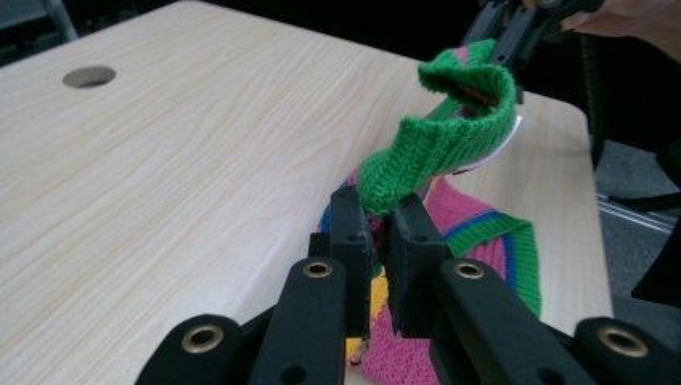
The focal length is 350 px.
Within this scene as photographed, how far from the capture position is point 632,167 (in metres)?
1.27

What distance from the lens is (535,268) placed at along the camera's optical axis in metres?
0.24

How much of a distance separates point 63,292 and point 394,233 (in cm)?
22.1

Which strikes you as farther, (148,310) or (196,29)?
(196,29)

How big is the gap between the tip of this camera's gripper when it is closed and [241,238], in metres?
0.16

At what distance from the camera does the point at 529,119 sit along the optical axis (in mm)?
385

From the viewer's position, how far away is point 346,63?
17.19 inches

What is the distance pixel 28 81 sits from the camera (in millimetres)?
353

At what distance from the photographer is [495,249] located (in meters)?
0.25

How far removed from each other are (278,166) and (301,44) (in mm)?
240

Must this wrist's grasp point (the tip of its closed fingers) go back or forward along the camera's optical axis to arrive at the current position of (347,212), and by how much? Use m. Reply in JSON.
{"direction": "back", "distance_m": 0.020}

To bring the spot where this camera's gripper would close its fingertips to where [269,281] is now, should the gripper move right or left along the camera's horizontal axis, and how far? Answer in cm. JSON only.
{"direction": "left", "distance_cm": 5.6}

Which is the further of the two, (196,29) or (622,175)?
(622,175)

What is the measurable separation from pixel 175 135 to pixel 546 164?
1.149ft

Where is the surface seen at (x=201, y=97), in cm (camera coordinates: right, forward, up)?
(-14.4, 36.0, 9.9)

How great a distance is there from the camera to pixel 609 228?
106.8 centimetres

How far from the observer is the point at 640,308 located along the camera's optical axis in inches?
12.84

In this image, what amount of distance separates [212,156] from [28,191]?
133 millimetres

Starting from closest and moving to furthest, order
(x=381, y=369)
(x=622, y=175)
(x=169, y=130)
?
(x=381, y=369) → (x=169, y=130) → (x=622, y=175)

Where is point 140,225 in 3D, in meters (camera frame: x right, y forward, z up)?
(-0.142, 0.246, -0.023)

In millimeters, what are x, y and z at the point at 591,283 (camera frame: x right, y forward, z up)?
(180, 247, -65)

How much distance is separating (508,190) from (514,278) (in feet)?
0.32

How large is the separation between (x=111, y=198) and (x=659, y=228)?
56.69 inches

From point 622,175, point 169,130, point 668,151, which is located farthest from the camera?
point 622,175

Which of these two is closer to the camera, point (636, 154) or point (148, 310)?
point (148, 310)

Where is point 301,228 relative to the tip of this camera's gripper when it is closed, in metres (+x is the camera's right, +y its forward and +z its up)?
(-0.039, 0.143, -0.019)

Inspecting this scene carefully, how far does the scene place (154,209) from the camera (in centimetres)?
25.7
